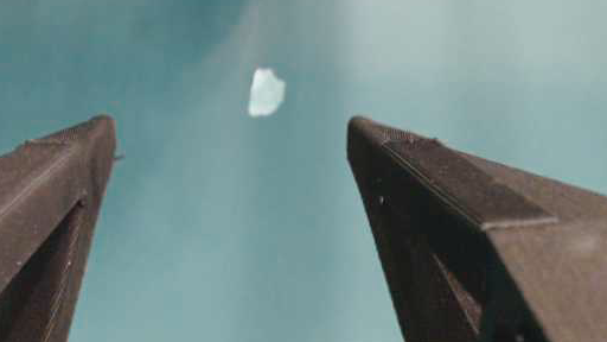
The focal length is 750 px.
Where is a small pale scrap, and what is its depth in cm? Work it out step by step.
Location: (267, 88)
Endpoints: (264, 116), (270, 68)
Size in pixels = sqrt((270 - 264)^2 + (116 - 68)^2) = 48 px
Physical size ≈ 1.8 cm
Distance from the camera = focal length * physical size / size in pixels = 750 * 1.8 / 48 = 28.1 cm
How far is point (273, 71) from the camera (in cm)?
27.9
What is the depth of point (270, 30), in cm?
28.5
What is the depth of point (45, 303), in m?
0.127
